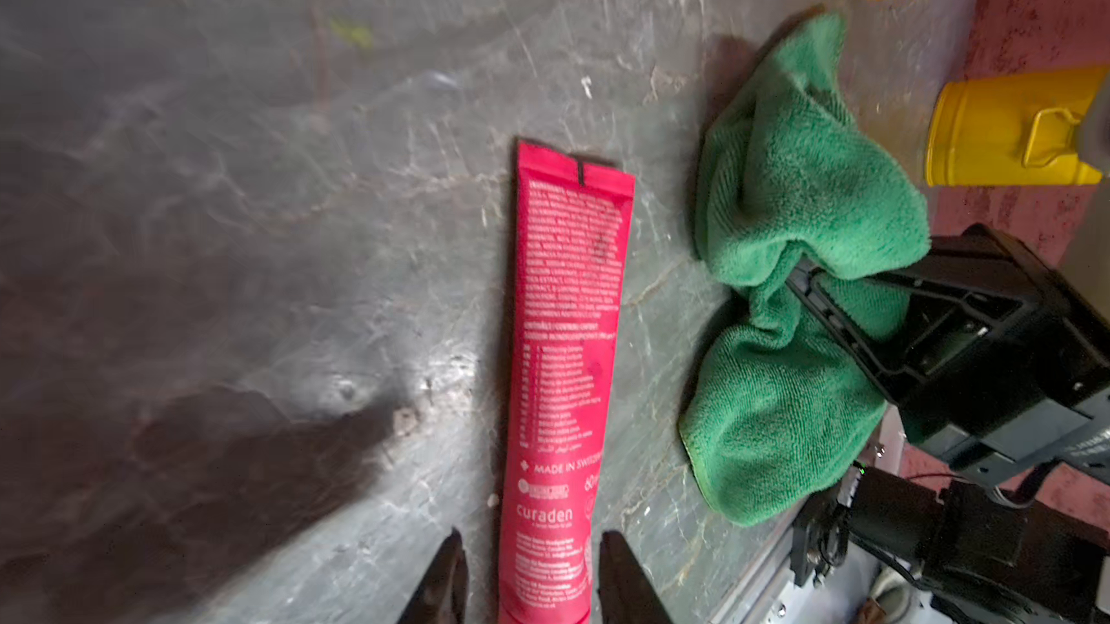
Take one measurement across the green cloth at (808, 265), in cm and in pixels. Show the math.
Actual span ≈ 21.8 cm
Edges: (790, 504), (828, 14)
Apparent span = √((828 − 790)² + (504 − 14)²) = 491 px
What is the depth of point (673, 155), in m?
0.164
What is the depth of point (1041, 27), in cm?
44.4
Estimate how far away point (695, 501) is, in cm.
23.2
